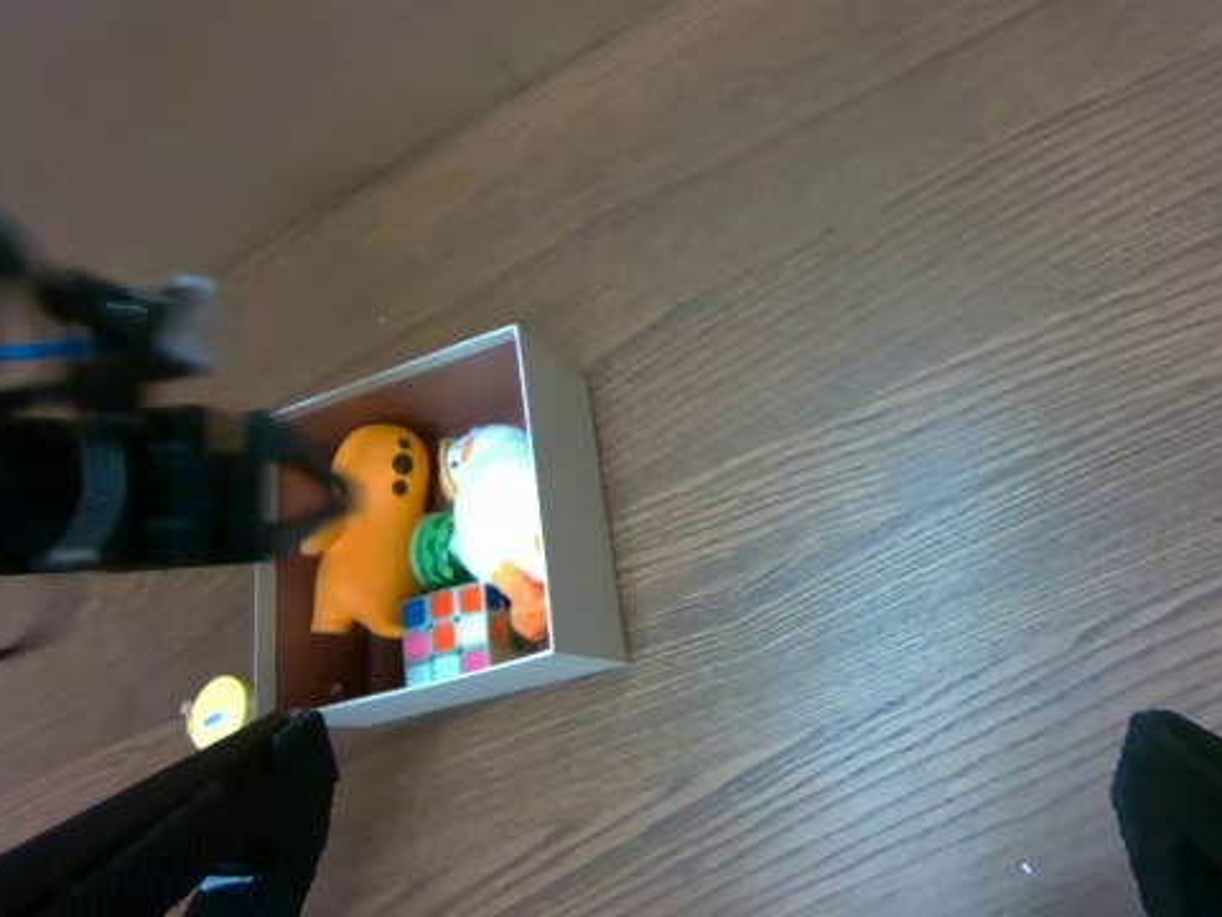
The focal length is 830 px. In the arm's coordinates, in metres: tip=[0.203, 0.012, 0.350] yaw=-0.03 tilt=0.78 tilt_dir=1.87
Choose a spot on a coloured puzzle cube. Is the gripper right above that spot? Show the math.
Coloured puzzle cube: at (454, 620)
Where the gripper would land: (928, 722)
Offset right in the image ≈ -0.257 m
Offset up in the image ≈ 0.054 m
Image right, in the arm's axes = (cos(yaw), sin(yaw)) = (cos(-0.03), sin(-0.03)) = (1.000, -0.030)
Image up, in the arm's axes = (-sin(yaw), cos(yaw)) = (0.030, 1.000)
Move = offset right * image right + offset up * image up = -0.257 * (1.000, -0.030) + 0.054 * (0.030, 1.000) = (-0.255, 0.062) m
Target = tip + move = (0.203, 0.012) + (-0.255, 0.062) = (-0.052, 0.074) m
Length of the move = sqrt((-0.255)^2 + 0.062^2) = 0.262 m
Lined up (within 0.02 m)? 0.262 >= 0.02, so no
